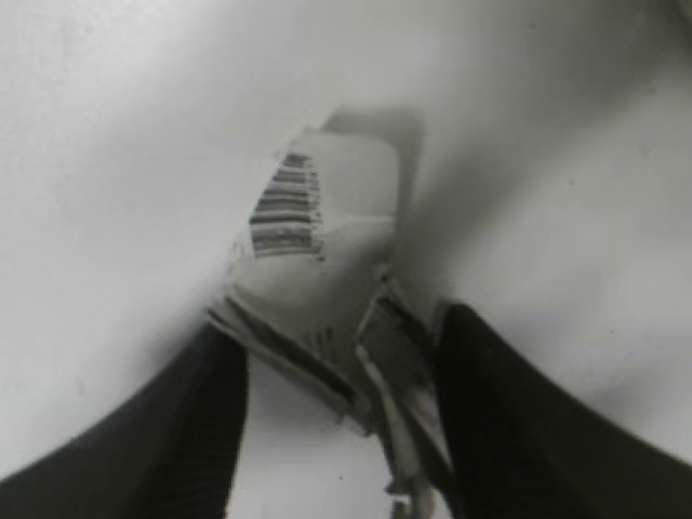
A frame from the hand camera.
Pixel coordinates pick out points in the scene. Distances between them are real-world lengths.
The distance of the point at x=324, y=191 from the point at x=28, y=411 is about 3 inches.
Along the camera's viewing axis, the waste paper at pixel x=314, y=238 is 4 inches out.
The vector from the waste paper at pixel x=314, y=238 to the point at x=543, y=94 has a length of 2 inches.
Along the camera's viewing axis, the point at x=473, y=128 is 4 inches out.
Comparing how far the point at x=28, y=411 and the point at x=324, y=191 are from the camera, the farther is the point at x=28, y=411.
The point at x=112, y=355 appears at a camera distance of 5 inches.
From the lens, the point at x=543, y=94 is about 4 inches away.
